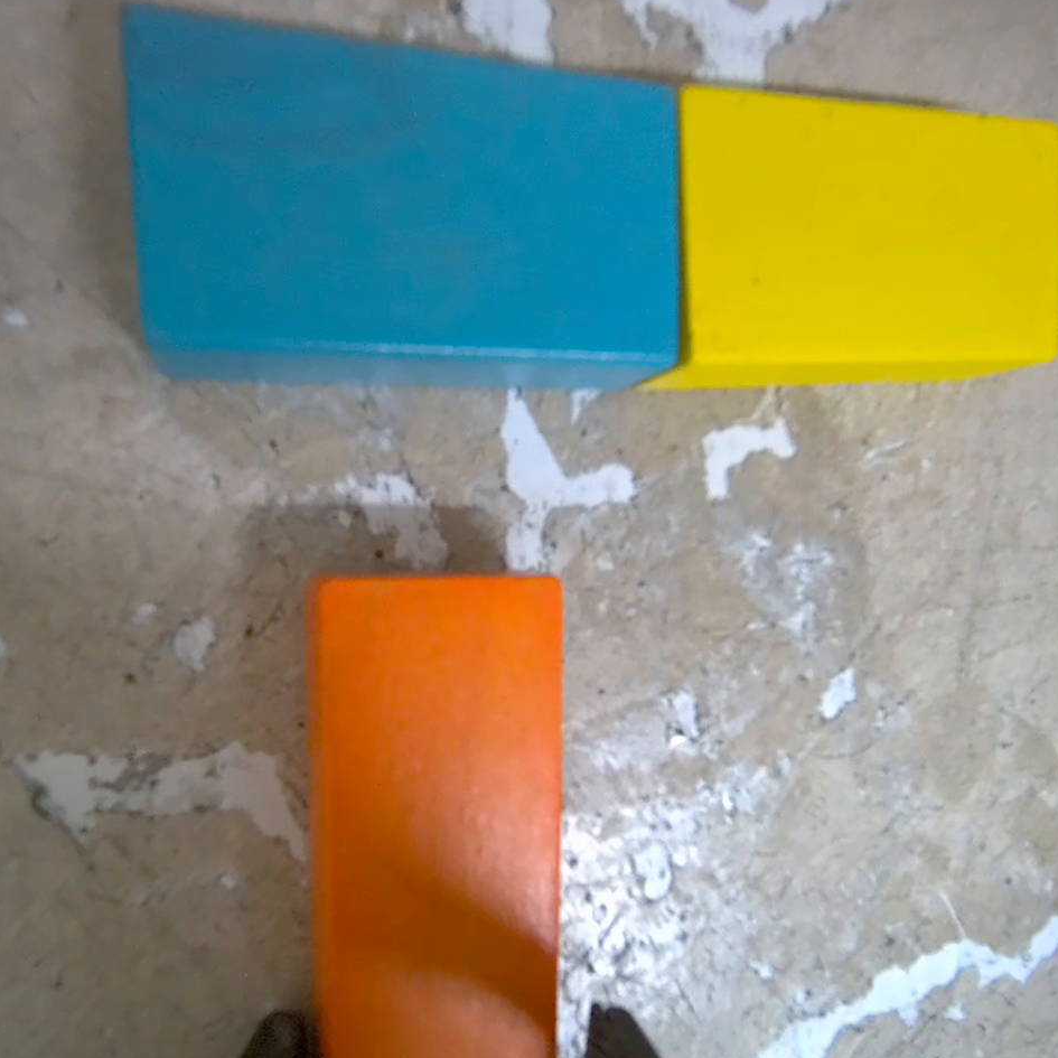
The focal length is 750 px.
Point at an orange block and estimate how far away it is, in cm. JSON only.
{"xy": [436, 656], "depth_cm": 8.0}
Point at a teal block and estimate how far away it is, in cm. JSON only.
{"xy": [406, 213], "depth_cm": 7.9}
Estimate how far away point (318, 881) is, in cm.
8.5
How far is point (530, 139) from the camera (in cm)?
8.2
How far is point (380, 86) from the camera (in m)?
0.077
